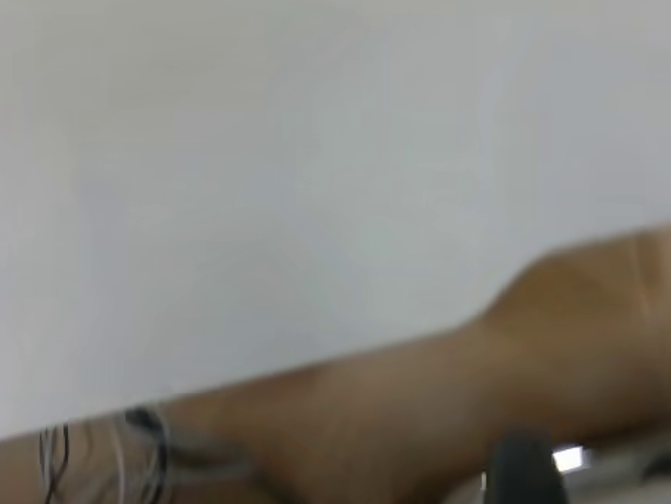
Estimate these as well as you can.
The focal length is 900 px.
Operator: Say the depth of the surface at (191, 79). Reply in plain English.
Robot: Roughly 45.3 cm from the viewpoint.
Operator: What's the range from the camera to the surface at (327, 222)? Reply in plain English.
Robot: I'd say 44.7 cm.
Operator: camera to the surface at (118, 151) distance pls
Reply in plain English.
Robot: About 44.8 cm from the camera.
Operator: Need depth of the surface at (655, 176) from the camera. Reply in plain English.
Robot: Depth: 45.7 cm.
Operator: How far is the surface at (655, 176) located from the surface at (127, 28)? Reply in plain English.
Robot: Around 27.3 cm, point to point.
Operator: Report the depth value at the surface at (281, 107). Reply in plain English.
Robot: 45.3 cm or so.
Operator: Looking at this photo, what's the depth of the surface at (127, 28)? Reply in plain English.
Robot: Approximately 45.4 cm.
